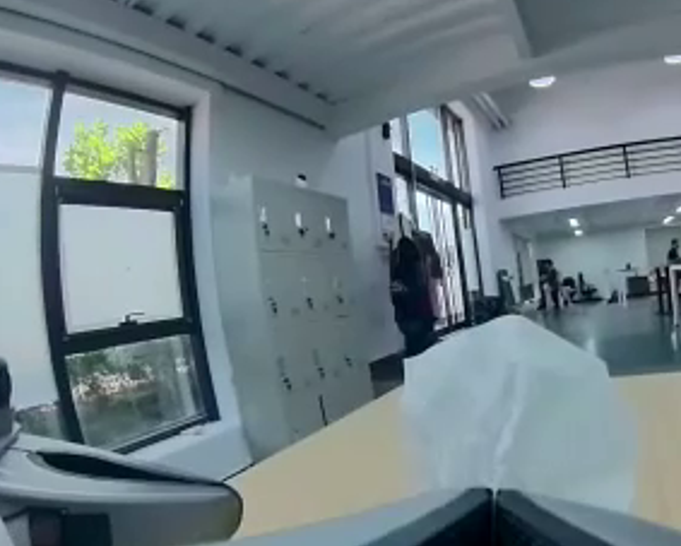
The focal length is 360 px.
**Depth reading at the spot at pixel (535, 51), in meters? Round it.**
2.2

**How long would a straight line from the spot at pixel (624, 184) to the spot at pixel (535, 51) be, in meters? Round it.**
2.4

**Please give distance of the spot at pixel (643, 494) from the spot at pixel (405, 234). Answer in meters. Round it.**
3.1

